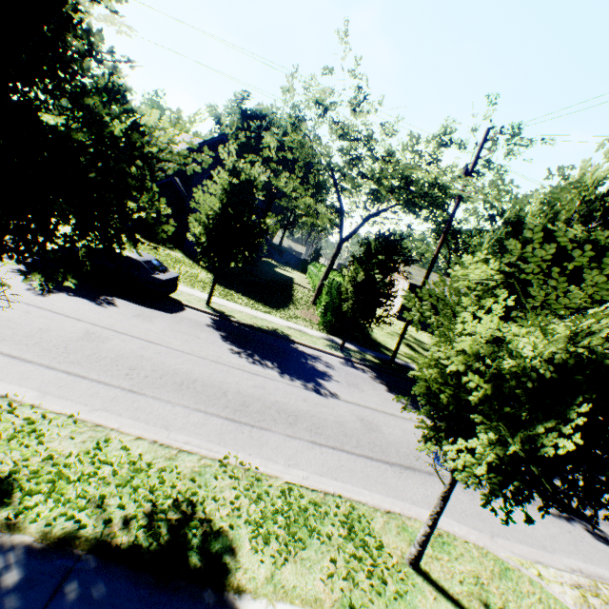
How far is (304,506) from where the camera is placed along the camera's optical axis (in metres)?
5.02

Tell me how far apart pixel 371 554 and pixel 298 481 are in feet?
5.13

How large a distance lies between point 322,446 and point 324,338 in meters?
9.86

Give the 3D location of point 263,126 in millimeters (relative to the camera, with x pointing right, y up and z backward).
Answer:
(-8585, 37006, -63156)

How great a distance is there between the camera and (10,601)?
2799mm

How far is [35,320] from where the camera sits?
8.03 meters

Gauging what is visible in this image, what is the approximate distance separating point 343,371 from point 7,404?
401 inches

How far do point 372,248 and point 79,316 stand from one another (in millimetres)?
11514

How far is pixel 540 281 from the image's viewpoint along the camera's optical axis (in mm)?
2740

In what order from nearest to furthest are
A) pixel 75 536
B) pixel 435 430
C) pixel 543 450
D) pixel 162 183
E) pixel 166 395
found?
pixel 543 450 → pixel 75 536 → pixel 435 430 → pixel 166 395 → pixel 162 183

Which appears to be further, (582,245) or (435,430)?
(435,430)

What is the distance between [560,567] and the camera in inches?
230

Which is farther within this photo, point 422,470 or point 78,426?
point 422,470

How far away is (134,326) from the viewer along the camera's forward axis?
32.1 feet

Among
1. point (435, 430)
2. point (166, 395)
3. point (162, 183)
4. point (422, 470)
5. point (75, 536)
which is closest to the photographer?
point (75, 536)

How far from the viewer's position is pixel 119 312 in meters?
10.5

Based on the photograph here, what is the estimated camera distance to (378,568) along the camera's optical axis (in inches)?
173

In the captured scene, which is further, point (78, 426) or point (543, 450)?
point (78, 426)

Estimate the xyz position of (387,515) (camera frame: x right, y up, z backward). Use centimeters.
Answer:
(150, -380, -549)

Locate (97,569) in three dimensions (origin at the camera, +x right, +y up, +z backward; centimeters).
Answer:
(-221, -283, -326)

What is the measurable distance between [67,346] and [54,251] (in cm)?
435

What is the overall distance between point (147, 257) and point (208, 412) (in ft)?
29.6

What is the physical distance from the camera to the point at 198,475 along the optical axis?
4.89 m
